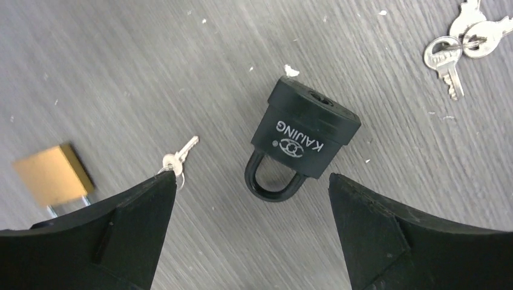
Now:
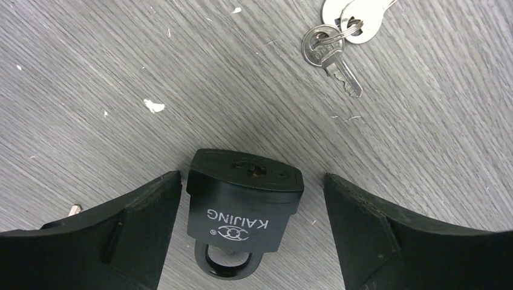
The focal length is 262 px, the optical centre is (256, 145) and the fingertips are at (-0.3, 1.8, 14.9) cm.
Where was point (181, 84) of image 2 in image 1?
[318, 59]
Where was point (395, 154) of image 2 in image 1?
[475, 158]
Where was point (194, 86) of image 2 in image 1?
[328, 63]
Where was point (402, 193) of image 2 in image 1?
[471, 194]
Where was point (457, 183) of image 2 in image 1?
out of view
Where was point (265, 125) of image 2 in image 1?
[373, 106]
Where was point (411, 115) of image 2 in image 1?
[499, 127]
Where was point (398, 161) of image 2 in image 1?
[475, 164]
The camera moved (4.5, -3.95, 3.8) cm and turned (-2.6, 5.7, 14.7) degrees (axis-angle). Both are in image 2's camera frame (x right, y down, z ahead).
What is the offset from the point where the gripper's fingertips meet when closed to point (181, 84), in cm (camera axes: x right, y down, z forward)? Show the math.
In image 1: (318, 59)
Lens distortion: small
With the camera's turn undone = (318, 59) rotated by (2.6, -5.7, -14.7) degrees = (267, 37)
Parallax in x = 267 - 181 = 86 px
Pixels from centre = 267 - 256 = 11 px
Depth = (focal length * move right - pixels from centre * move ahead) / parallax = (262 * 4.5 - 11 * 3.8) / 86 = (1179 - 41.8) / 86 = 1137.2 / 86 = 13.2 cm
Right of the camera = (x - centre x) * depth / focal length = (181 - 256) * 13.2 / 262 = -3.8 cm
Down from the camera = (y - centre y) * depth / focal length = (84 - 145) * 13.2 / 262 = -3.1 cm
Offset = (right, down, depth) - fingertips = (-3.8, -3.1, 13.2) - (-0.3, 1.8, 14.9) = (-3.5, -4.9, -1.7) cm
Would closing now pinch that exact spot? no
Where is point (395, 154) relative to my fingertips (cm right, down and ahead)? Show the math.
In image 1: (475, 158)
Lens distortion: small
With the camera's turn undone = (475, 158) rotated by (2.6, -5.7, -14.7) degrees = (430, 97)
Parallax in y = 97 - 154 = -57 px
Pixels from centre = 97 - 145 = -48 px
Depth = (focal length * move down - pixels from centre * move ahead) / parallax = (262 * (-3.95) - (-48) * 3.8) / (-57) = (-1034.9 - (-182.4)) / (-57) = -852.5 / (-57) = 15.0 cm
Right of the camera = (x - centre x) * depth / focal length = (395 - 256) * 15.0 / 262 = 8.0 cm
Down from the camera = (y - centre y) * depth / focal length = (154 - 145) * 15.0 / 262 = 0.5 cm
Offset = (right, down, depth) - fingertips = (8.0, 0.5, 15.0) - (-0.3, 1.8, 14.9) = (8.3, -1.3, 0.1) cm
Would closing now pinch that exact spot? no
